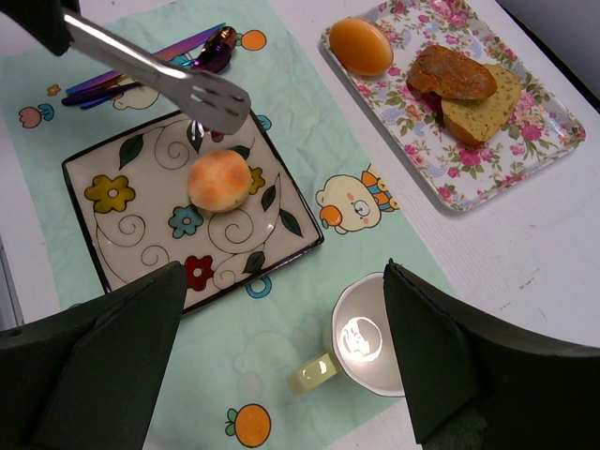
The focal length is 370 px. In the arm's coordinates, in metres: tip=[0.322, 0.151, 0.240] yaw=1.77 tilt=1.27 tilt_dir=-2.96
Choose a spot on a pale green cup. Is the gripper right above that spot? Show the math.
Pale green cup: at (370, 337)
Spot straight below the gripper: (279, 333)
Gap right in the image ≈ 0.087 m
Gap up in the image ≈ -0.004 m
Image right, in the arm's axes = (cos(yaw), sin(yaw)) = (cos(1.77), sin(1.77)) = (-0.198, 0.980)
Image up, in the arm's axes = (-sin(yaw), cos(yaw)) = (-0.980, -0.198)
Move = gap right × image right + gap up × image up = 0.087 × (-0.198, 0.980) + (-0.004) × (-0.980, -0.198) = (-0.013, 0.086) m
New position = tip + move = (0.322, 0.151) + (-0.013, 0.086) = (0.309, 0.237) m
Distance to move = √((-0.013)² + 0.086²) = 0.087 m
Lined up (within 0.02 m)? 0.087 ≥ 0.02, so no
